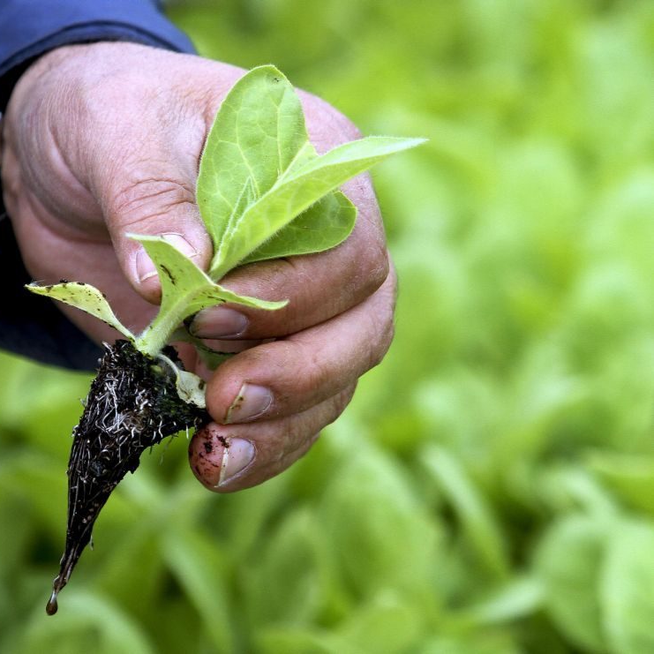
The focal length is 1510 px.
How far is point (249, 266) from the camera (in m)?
0.385
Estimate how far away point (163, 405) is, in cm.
39.3
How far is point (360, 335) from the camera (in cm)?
39.6
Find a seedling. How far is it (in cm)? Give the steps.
Pixel: (242, 231)
Endpoints: (50, 610), (300, 101)
Apparent span = sqrt((300 - 50)^2 + (610 - 101)^2) = 567 px
Actual span: about 14.2 cm
Distance from the camera = focal length * actual span / apparent span = 1510 * 14.2 / 567 = 37.8 cm
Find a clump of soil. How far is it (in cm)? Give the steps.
Pixel: (118, 436)
Endpoints: (47, 610), (167, 348)
Apparent span = sqrt((167 - 47)^2 + (610 - 348)^2) = 288 px
Actual span: about 7.5 cm
Distance from the camera = focal length * actual span / apparent span = 1510 * 7.5 / 288 = 39.3 cm
